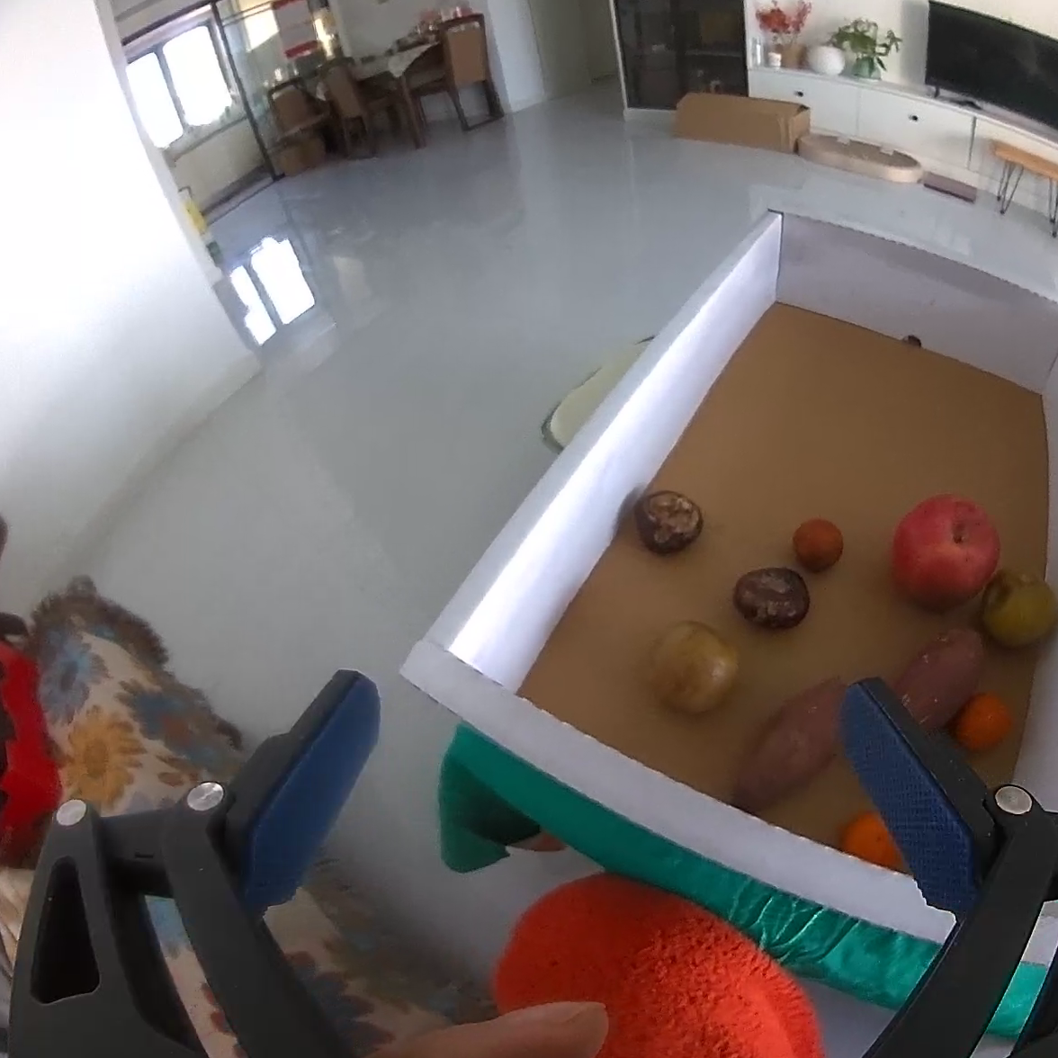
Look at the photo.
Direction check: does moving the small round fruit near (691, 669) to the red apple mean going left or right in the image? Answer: Right.
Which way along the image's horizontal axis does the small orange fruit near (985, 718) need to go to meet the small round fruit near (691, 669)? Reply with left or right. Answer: Left.
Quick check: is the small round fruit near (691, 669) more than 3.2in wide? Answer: No.
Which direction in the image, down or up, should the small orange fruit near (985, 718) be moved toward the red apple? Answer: Up.
